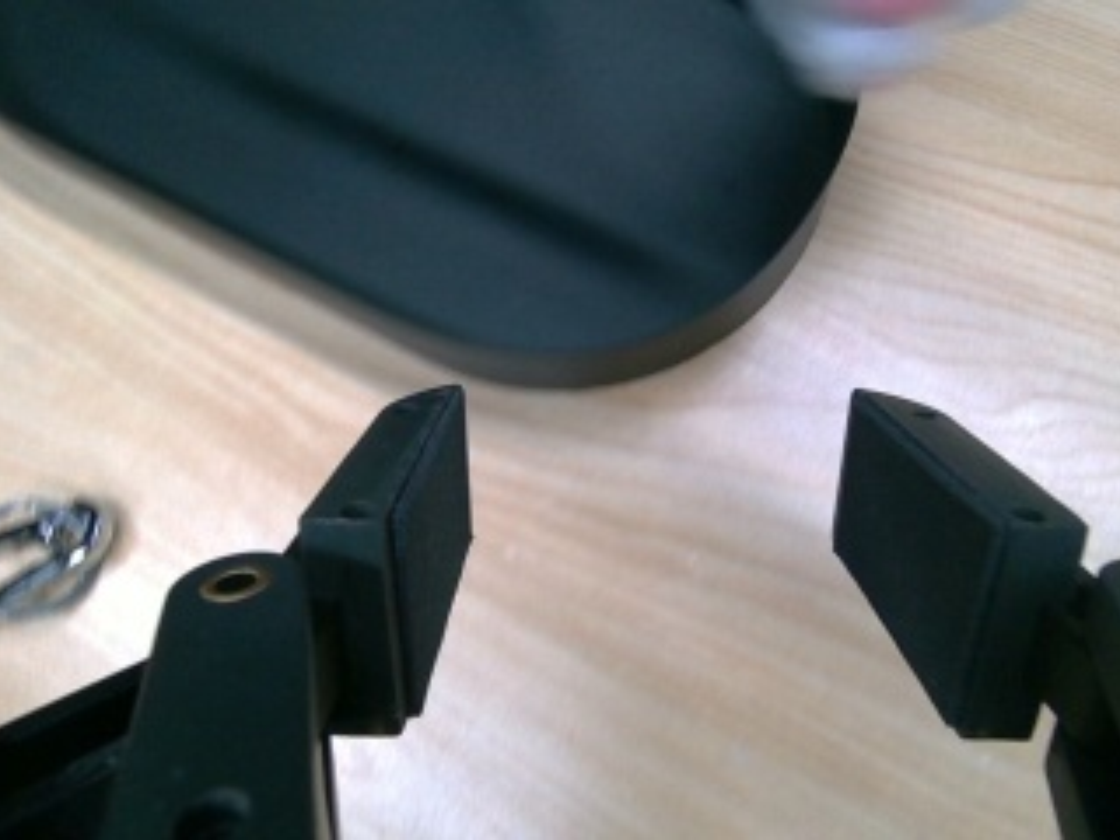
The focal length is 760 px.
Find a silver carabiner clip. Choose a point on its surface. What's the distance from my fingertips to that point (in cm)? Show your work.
Where the fingertips would meet: pixel (653, 464), depth ~ 11.2 cm
Silver carabiner clip: pixel (40, 533), depth ~ 19.9 cm
Forward = object depth - fingertip depth = 19.9 - 11.2 = 8.7 cm
Right of the fingertips ~ -15.4 cm
Down from the fingertips ~ 2.4 cm
Distance = sqrt(forward**2 + right**2 + down**2) = sqrt(8.7**2 + (-15.4)**2 + 2.4**2) = 17.8 cm
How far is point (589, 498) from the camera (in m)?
0.192
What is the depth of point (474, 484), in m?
0.196
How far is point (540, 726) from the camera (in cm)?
17.9
